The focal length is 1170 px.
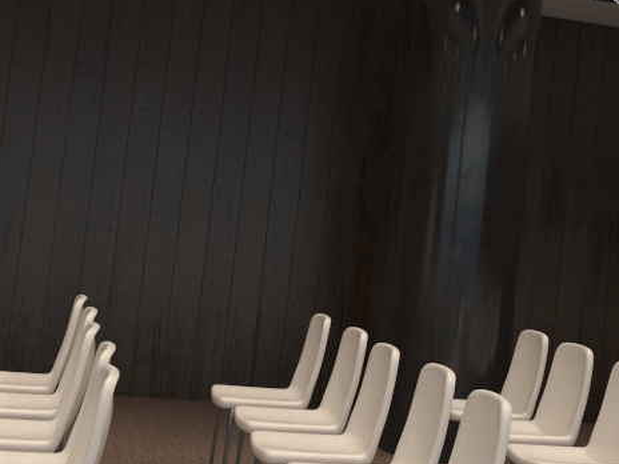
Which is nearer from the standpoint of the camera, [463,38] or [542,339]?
[542,339]

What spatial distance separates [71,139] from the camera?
832 cm

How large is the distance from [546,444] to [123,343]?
3.75 m

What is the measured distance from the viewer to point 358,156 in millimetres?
8771

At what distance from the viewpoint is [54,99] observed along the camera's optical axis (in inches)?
326

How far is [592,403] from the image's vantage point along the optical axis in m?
9.26

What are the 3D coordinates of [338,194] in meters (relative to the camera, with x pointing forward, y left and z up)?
(8.75, -0.22, 0.29)

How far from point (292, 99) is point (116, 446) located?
3008mm

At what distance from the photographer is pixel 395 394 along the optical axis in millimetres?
7320

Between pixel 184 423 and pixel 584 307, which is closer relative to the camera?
pixel 184 423

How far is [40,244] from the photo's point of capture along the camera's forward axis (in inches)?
327

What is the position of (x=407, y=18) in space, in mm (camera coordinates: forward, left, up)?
(8818, -749, 1637)

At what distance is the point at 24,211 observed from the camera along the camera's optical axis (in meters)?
8.30

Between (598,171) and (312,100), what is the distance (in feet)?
7.83

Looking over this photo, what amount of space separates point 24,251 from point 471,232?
125 inches

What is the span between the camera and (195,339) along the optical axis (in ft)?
28.1

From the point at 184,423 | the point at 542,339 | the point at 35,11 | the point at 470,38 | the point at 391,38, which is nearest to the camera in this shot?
the point at 542,339

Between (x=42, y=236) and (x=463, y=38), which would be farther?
(x=42, y=236)

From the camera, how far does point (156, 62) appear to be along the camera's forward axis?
27.6 ft

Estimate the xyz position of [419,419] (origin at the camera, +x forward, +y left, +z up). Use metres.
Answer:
(4.55, -0.42, -0.71)

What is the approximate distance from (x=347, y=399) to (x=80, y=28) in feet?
13.4

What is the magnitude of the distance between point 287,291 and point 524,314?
189 centimetres

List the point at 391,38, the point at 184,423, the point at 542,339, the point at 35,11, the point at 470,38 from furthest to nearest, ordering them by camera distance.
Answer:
the point at 391,38 → the point at 35,11 → the point at 184,423 → the point at 470,38 → the point at 542,339
